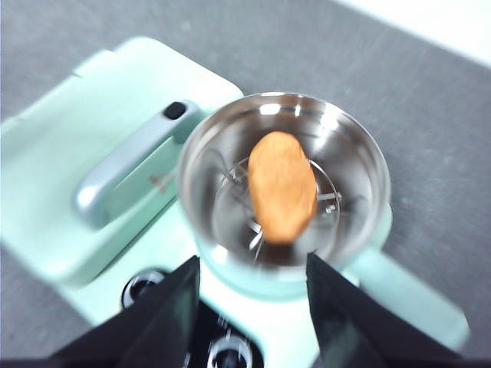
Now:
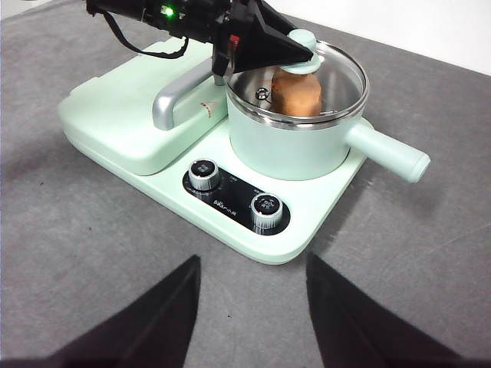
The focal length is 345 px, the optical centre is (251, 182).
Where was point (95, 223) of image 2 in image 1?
[20, 328]
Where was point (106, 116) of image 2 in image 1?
[16, 198]
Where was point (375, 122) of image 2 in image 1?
[393, 169]
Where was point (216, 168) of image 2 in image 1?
hidden
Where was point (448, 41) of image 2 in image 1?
out of view
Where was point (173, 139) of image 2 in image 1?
[106, 242]
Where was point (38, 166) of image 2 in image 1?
out of view
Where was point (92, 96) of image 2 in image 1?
[2, 160]
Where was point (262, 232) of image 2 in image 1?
out of view
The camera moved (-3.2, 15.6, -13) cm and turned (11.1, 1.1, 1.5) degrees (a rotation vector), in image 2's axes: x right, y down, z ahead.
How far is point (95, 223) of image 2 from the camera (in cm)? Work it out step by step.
Match in image 1: (20, 328)
Lens distortion: small
Without the rotation = (20, 328) rotated by (-11.1, -1.1, -1.5) degrees = (-12, 425)
Shift in y = 425 - 223 = 202 px
Pixels from centre = 425 - 182 = 243 px
Depth = (focal length * move down - pixels from centre * move ahead) / shift = (345 * 15.6 - 243 * (-13)) / 202 = (5382 - (-3159)) / 202 = 8541 / 202 = 42.3 cm
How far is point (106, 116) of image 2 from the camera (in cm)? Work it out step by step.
Match in image 1: (16, 198)
Lens distortion: small
Without the rotation = (16, 198) rotated by (-11.1, -1.1, -1.5) degrees = (0, 274)
Shift in y = 274 - 116 = 158 px
Pixels from centre = 274 - 182 = 92 px
Depth = (focal length * move down - pixels from centre * move ahead) / shift = (345 * 15.6 - 92 * (-13)) / 158 = (5382 - (-1196)) / 158 = 6578 / 158 = 41.6 cm
